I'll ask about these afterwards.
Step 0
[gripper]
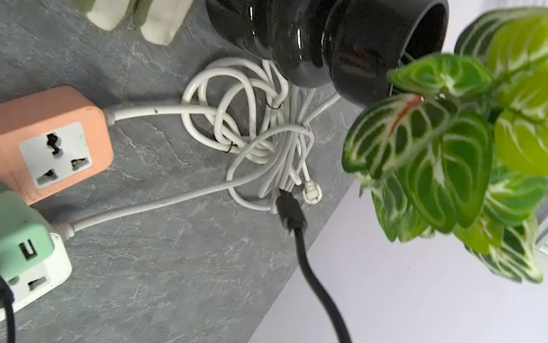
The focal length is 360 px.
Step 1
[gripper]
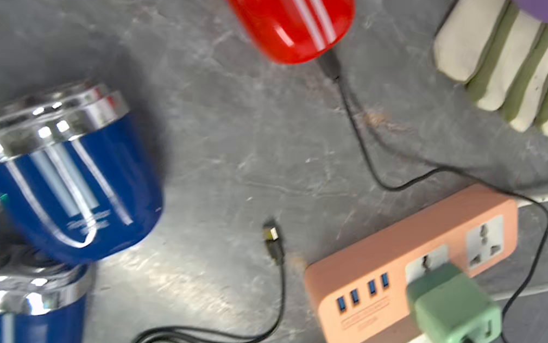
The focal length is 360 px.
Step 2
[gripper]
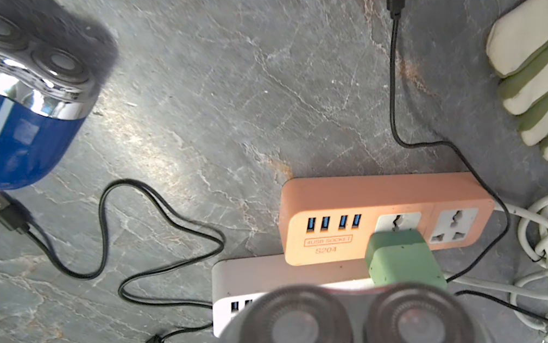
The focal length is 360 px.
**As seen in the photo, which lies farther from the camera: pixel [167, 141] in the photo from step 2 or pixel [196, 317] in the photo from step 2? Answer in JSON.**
{"value": "pixel [196, 317] in the photo from step 2"}

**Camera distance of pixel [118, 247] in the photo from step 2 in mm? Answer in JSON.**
{"value_mm": 267}

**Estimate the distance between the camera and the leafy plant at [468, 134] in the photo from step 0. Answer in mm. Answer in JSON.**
{"value_mm": 152}

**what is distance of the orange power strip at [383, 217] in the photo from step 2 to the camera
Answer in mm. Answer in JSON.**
{"value_mm": 242}

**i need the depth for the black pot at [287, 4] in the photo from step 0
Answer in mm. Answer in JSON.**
{"value_mm": 262}

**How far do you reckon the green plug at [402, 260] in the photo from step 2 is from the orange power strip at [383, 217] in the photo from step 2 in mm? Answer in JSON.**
{"value_mm": 29}

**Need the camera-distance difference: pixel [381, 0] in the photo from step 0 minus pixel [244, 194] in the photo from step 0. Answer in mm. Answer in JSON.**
{"value_mm": -255}

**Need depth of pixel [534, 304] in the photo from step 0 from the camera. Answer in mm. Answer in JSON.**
{"value_mm": 648}

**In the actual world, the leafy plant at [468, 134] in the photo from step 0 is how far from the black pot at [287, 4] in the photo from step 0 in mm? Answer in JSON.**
{"value_mm": 165}

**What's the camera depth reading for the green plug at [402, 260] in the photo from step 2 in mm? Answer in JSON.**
{"value_mm": 230}

